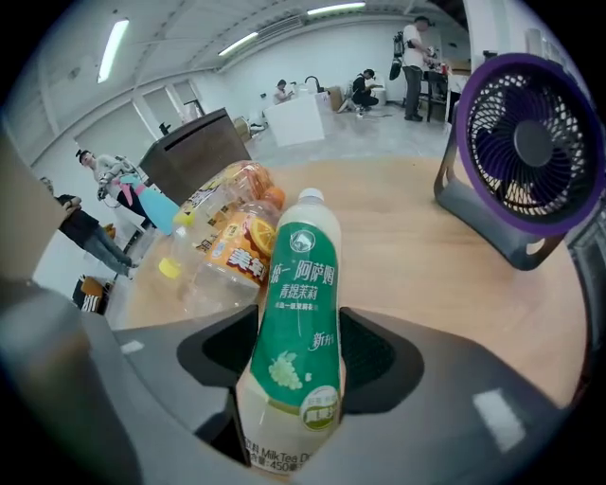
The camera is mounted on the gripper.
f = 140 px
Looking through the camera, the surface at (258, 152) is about 198 cm away.
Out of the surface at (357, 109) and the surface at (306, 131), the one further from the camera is the surface at (357, 109).
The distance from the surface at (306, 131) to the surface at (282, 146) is 42 cm.
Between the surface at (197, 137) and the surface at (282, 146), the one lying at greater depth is the surface at (282, 146).
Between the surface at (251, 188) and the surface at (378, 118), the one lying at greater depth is the surface at (378, 118).
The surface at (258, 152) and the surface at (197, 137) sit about 135 cm from each other.
